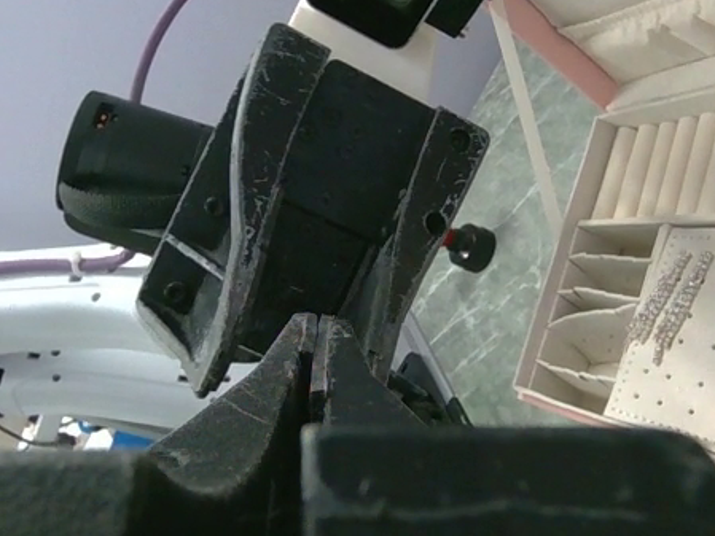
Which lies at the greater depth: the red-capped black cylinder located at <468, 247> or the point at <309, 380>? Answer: the red-capped black cylinder located at <468, 247>
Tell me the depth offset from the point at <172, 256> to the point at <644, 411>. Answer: ~8.8 cm
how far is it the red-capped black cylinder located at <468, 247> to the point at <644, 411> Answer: ~32.0 cm
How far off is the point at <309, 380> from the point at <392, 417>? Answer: ~2.1 cm
